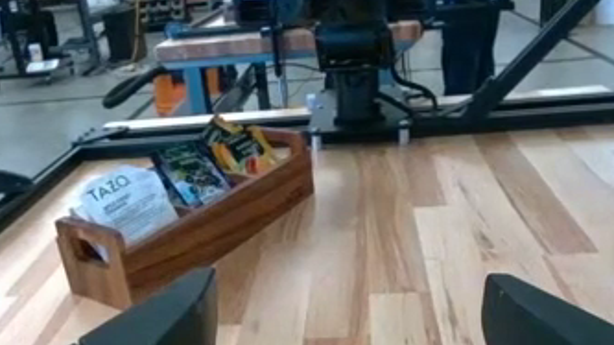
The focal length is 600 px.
* **approach-axis distance from the fingertips to the tea located at (177,181) (m):** 0.394
* **the tea located at (177,181) L/R of the jaws:** left
